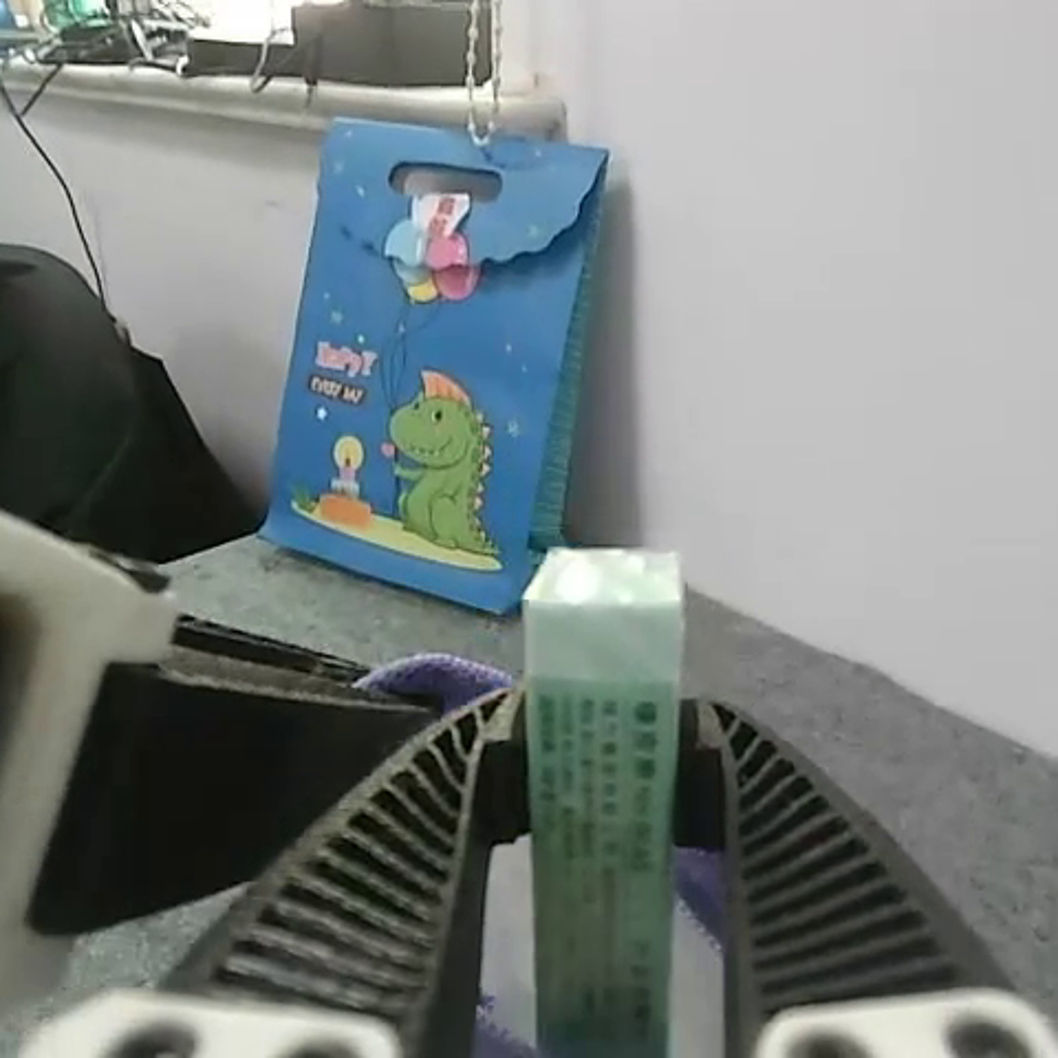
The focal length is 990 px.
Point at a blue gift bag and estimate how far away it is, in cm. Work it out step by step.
Location: (444, 366)
Opposite edges: (404, 587), (468, 137)
Apparent size = √((468 − 404)² + (587 − 137)²) = 455 px
Physical size ≈ 25.9 cm
Depth = focal length × physical size ÷ apparent size = 990 × 25.9 ÷ 455 = 56.4 cm
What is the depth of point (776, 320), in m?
0.510
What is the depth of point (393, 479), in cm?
58.3
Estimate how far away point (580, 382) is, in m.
0.606
